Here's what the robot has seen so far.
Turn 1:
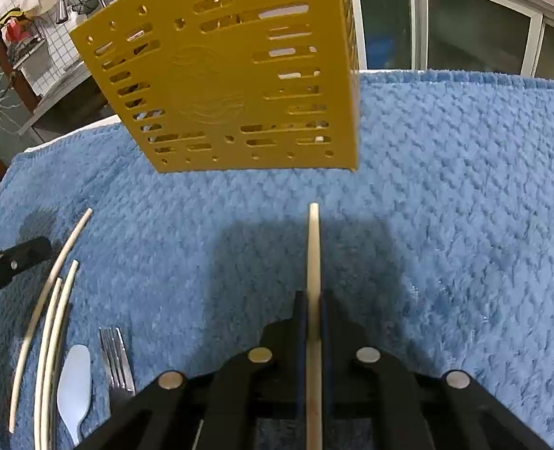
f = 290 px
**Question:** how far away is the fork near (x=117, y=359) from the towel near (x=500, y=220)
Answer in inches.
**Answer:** 8.6

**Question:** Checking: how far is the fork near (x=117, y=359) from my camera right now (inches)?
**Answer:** 5.2

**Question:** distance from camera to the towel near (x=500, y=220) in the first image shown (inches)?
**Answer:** 4.7

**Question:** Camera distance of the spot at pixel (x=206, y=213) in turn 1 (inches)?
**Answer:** 6.9

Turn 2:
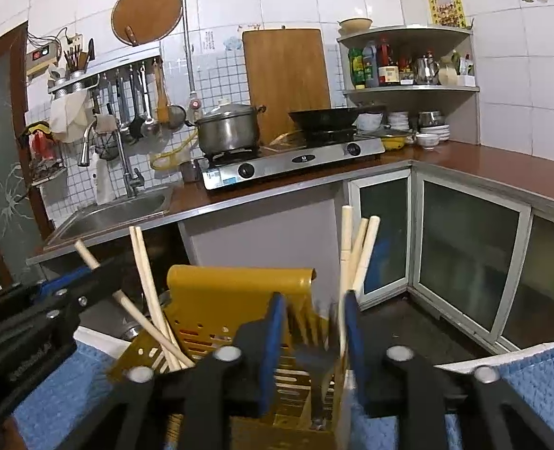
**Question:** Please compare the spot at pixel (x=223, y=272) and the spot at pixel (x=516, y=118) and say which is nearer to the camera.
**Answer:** spot at pixel (x=223, y=272)

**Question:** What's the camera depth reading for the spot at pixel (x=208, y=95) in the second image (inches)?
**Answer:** 50.7

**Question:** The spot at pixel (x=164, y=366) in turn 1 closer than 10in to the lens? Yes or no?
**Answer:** yes

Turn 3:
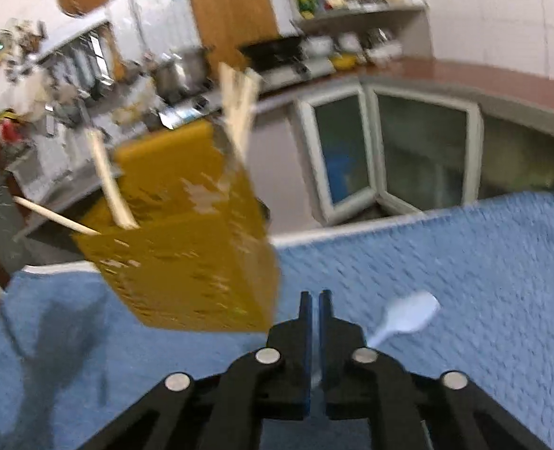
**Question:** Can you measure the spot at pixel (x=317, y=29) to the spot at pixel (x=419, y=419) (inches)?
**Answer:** 69.5

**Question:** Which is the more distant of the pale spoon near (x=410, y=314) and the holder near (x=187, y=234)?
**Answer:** pale spoon

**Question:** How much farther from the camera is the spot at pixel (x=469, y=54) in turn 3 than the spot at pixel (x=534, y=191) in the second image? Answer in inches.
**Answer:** 17.1

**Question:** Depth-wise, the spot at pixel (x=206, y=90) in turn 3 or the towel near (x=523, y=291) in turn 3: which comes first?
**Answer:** towel near (x=523, y=291) in turn 3

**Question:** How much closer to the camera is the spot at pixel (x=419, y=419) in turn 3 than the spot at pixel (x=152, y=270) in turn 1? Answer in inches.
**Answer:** 4.5

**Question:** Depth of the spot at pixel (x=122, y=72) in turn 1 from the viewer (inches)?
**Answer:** 5.3

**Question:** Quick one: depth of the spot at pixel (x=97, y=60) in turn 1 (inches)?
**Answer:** 5.0

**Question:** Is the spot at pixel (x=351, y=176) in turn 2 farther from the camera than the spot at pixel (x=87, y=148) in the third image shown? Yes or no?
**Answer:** no

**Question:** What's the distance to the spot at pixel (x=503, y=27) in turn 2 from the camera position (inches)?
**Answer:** 32.0

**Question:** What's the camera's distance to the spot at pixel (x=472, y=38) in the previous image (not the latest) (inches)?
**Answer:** 39.8

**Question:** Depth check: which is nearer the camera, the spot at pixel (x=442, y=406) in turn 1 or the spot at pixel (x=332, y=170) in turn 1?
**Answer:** spot at pixel (x=442, y=406) in turn 1

